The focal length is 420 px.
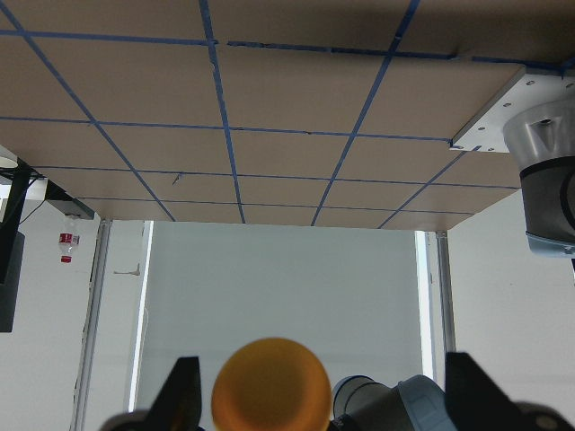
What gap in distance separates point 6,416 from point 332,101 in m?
2.741

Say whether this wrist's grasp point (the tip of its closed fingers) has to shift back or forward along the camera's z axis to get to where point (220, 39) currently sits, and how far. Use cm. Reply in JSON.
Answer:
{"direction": "forward", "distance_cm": 38.3}

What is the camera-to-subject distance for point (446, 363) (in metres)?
0.144

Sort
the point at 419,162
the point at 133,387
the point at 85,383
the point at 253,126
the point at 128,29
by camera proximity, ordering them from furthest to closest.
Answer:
the point at 133,387
the point at 85,383
the point at 419,162
the point at 253,126
the point at 128,29

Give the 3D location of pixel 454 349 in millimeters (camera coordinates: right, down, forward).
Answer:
(556, 453, 1408)

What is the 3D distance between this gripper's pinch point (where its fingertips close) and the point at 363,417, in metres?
0.292

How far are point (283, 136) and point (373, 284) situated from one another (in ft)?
6.524

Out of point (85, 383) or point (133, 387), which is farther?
point (133, 387)

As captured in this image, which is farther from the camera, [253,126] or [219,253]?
[219,253]

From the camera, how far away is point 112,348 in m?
2.510

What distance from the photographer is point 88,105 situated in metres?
0.709

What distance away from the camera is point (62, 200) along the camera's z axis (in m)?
1.295

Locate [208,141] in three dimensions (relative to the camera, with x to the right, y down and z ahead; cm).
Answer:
(-16.1, -14.9, 83.7)

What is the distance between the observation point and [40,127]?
2.607 ft

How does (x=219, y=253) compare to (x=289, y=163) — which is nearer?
(x=289, y=163)

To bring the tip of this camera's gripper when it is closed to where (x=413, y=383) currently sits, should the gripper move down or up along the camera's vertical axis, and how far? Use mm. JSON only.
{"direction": "down", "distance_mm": 116}

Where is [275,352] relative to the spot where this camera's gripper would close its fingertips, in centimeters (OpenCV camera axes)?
(-1.6, -1.2, -2.0)

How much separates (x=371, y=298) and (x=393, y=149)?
1898 millimetres

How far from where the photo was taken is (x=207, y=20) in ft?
1.669

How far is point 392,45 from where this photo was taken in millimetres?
545

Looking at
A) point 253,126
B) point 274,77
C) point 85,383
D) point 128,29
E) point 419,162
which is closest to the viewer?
point 128,29

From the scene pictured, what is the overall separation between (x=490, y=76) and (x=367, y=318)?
84.86 inches

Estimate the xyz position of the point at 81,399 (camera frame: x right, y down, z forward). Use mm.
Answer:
(-638, 564, 1276)

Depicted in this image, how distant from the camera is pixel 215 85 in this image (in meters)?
0.644

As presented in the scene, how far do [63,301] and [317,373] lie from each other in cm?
281.7

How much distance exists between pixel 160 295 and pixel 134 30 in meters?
2.268

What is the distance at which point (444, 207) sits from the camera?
4.067ft
